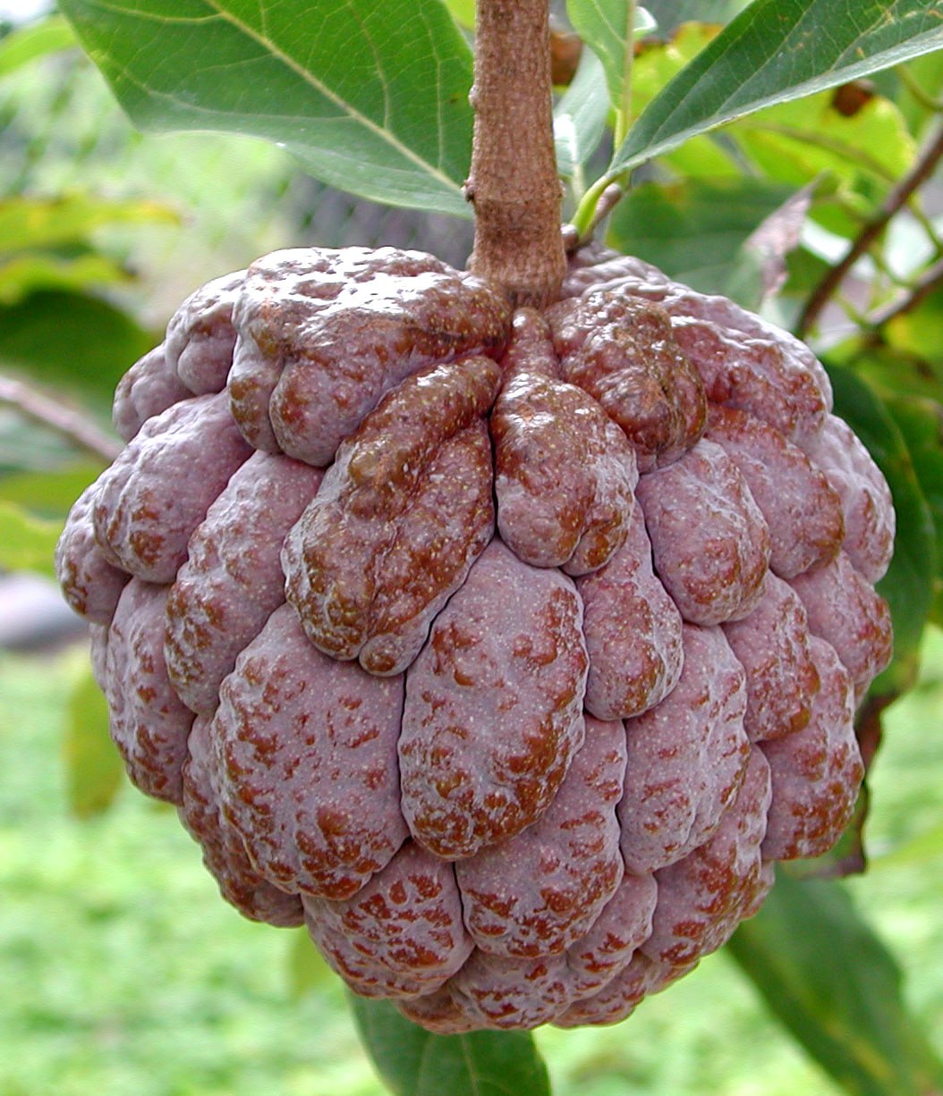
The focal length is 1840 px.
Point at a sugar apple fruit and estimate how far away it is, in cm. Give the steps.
Location: (485, 616)
Opposite edges: (116, 425), (853, 800)
Size in pixels = sqrt((853 - 116)^2 + (800 - 425)^2) = 827 px
Physical size: about 8.5 cm
Depth = focal length * physical size / size in pixels = 1840 * 8.5 / 827 = 18.9 cm
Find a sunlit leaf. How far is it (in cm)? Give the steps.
Location: (90, 751)
Opposite edges: (86, 669), (93, 814)
Size in pixels = sqrt((93 - 86)^2 + (814 - 669)^2) = 145 px
Physical size: about 3.0 cm
Depth = focal length * physical size / size in pixels = 1840 * 3.0 / 145 = 38.1 cm
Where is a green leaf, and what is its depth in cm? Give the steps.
Location: (912, 526)
Opposite edges: (855, 375), (912, 684)
Size in pixels = sqrt((912 - 855)^2 + (684 - 375)^2) = 314 px
Physical size: about 4.1 cm
Depth = focal length * physical size / size in pixels = 1840 * 4.1 / 314 = 24.0 cm
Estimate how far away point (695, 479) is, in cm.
19.2
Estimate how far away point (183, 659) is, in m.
0.190
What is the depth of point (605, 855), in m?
0.189
